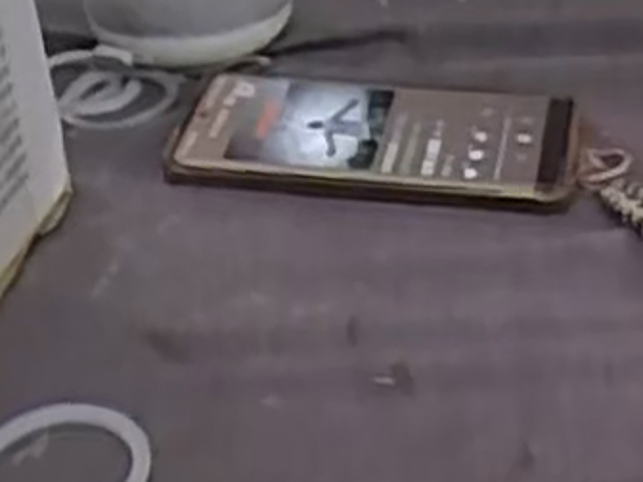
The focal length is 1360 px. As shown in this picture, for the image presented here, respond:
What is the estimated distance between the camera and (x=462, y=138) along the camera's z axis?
1.853 feet

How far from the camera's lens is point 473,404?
0.45 meters

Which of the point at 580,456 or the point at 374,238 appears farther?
the point at 374,238

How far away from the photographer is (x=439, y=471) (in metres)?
0.42

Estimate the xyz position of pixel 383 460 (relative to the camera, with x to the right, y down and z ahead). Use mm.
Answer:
(20, 70, 434)

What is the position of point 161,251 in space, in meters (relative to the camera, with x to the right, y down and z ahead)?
(-0.062, 0.004, 0.532)

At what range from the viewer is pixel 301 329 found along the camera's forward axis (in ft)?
1.59

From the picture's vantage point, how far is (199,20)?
24.73 inches

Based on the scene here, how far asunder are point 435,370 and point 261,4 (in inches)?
9.82

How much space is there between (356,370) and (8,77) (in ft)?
0.54

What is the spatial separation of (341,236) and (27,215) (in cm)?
12.1

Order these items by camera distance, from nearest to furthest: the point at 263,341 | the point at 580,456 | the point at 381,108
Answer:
the point at 580,456 → the point at 263,341 → the point at 381,108

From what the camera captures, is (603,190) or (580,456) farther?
(603,190)

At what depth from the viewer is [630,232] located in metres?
0.52

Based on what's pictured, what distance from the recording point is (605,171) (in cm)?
54.5

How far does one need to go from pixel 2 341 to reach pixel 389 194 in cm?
16.5

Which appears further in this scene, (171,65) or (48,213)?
(171,65)

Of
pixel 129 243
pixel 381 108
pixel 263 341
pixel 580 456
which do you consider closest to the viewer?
pixel 580 456

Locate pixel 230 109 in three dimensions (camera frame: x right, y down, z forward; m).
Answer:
(-0.039, -0.057, 0.595)

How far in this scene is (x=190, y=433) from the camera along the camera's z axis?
44.7 cm

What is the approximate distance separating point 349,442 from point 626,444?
0.09 meters

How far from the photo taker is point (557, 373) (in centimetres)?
45.6

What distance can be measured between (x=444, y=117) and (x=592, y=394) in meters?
0.17
